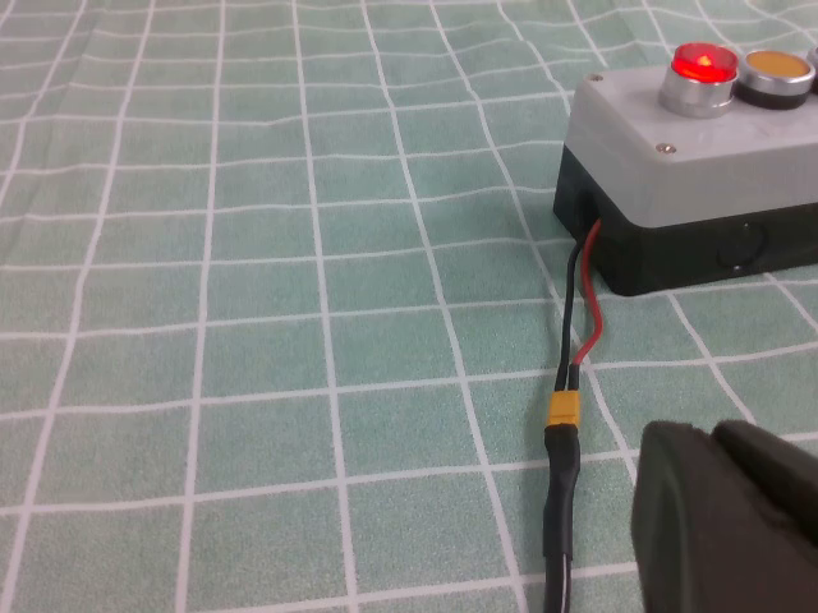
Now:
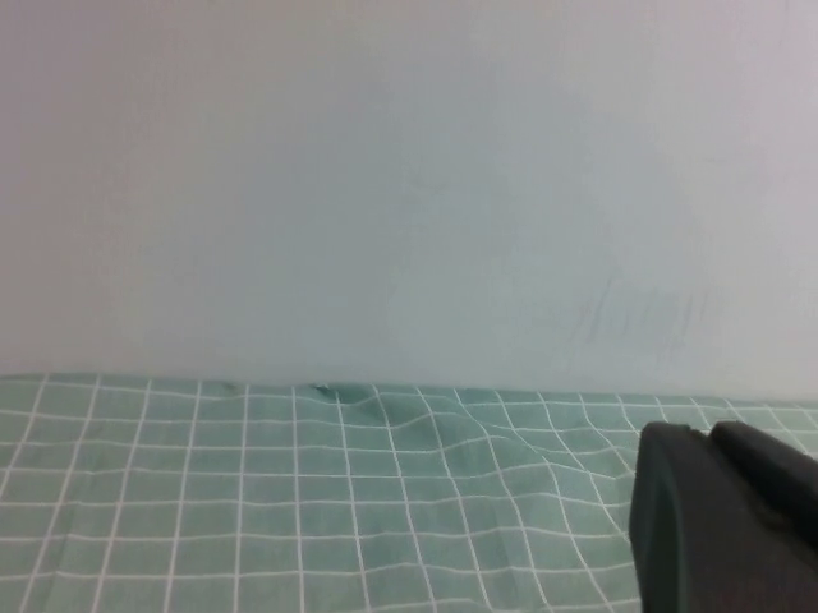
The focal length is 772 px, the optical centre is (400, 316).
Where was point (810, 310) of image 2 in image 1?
out of view
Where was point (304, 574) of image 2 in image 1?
[378, 51]
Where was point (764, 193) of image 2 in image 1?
out of view
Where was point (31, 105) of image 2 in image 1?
out of view
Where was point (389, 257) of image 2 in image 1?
out of view
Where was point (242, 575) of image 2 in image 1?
[303, 54]
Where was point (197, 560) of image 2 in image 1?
[247, 44]
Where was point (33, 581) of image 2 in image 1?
[57, 63]
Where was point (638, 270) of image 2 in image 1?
out of view
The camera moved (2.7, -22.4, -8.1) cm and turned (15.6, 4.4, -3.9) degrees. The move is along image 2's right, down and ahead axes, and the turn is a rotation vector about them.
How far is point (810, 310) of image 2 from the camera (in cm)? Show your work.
Match in image 1: out of view, so can't triangulate
Depth by eye: about 84.7 cm
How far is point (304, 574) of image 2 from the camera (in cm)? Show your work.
Match in image 1: (378, 51)
Lens distortion: small
With the camera's turn undone = (378, 51) rotated by (-15.6, -4.4, 3.9) degrees = (331, 267)
Shift in y = 267 - 574 = -307 px
Pixels from centre = 267 - 316 = -49 px
Depth = (focal length * move down - pixels from centre * move ahead) / shift = (772 * (-22.4) - (-49) * (-8.1)) / (-307) = (-17292.8 - 396.9) / (-307) = -17689.7 / (-307) = 57.6 cm
